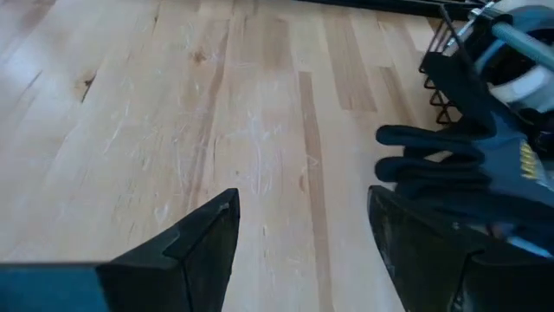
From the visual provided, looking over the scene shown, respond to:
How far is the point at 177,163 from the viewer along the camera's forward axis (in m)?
0.249

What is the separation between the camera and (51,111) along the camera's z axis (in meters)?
0.262

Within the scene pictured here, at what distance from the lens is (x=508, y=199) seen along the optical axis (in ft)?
0.582

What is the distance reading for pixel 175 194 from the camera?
23.3 centimetres

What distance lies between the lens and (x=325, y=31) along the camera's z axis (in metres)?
0.390

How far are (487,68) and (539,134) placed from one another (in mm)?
95

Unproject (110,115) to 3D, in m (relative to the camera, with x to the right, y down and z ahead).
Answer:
(-0.160, -0.038, 0.269)

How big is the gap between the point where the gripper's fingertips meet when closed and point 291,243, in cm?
12.4

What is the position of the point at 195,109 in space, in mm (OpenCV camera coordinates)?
(-83, -46, 286)

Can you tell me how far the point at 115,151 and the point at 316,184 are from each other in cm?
18.1

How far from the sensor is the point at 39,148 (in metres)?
0.240

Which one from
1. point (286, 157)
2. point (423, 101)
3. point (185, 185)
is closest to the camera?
point (185, 185)

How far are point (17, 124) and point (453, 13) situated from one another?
1.890 feet

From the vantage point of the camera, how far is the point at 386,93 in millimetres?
335

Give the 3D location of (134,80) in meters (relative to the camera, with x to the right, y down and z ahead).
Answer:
(-0.151, -0.079, 0.297)

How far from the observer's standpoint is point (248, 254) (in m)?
0.214

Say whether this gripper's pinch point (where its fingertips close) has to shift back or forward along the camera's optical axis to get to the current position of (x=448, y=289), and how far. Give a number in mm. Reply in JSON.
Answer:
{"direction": "back", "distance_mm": 45}

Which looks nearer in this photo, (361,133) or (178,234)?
(178,234)

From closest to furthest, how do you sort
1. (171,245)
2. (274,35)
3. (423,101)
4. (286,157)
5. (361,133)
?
1. (171,245)
2. (286,157)
3. (361,133)
4. (423,101)
5. (274,35)

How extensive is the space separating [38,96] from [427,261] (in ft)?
1.131

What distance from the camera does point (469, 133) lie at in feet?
0.685

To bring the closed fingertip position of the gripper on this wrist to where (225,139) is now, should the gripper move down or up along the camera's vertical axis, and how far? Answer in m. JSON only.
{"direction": "up", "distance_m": 0.033}

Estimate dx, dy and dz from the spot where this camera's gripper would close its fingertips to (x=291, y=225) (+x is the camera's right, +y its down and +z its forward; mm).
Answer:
(1, 40, 122)

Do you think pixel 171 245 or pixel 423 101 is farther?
pixel 423 101

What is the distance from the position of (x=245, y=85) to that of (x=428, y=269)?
0.275 meters

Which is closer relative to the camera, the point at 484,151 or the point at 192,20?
the point at 484,151

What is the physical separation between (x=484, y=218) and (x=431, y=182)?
3.9cm
